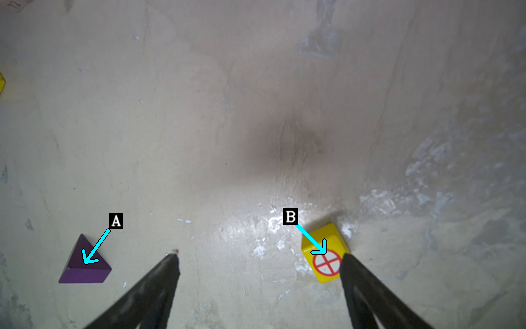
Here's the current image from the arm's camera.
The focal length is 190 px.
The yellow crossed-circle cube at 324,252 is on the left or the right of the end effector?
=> For the yellow crossed-circle cube at 324,252, it's right.
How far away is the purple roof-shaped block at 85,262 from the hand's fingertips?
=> About 9.5 inches straight-line.
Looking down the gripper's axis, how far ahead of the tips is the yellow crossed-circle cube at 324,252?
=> The yellow crossed-circle cube at 324,252: 1.2 inches.
